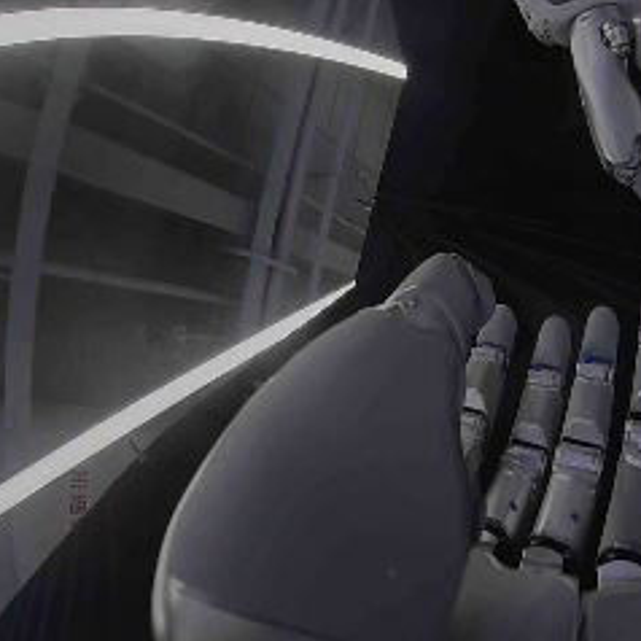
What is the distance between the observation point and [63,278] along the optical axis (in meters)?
1.830

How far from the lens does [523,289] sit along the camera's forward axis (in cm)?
95.6

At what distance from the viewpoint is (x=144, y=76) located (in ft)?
6.196

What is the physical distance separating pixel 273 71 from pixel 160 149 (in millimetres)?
962

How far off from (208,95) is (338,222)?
1.214 m

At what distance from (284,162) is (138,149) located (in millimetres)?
973

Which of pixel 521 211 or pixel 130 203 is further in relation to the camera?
pixel 130 203

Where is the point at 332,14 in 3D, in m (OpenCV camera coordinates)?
(0.027, -1.870, 2.480)

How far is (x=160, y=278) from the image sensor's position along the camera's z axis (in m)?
2.189

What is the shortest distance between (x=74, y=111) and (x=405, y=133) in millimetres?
1717

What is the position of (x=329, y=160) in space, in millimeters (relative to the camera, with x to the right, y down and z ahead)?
(54, -989, 2764)

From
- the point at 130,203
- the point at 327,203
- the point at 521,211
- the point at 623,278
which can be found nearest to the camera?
the point at 623,278

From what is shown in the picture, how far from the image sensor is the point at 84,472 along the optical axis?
1.804 meters

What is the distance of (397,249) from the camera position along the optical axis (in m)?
1.360

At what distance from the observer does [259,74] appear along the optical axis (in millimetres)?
2408

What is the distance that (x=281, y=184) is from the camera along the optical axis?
2.479 metres

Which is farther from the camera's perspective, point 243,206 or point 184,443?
point 243,206

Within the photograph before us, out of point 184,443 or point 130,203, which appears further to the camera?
point 130,203

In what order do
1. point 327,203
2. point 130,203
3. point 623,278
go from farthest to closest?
point 327,203 > point 130,203 > point 623,278

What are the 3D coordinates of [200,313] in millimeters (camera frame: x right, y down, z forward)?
(-783, -35, 2374)

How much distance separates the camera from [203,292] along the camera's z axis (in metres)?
2.323

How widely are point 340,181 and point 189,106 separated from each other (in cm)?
121.4

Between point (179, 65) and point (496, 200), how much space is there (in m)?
1.956
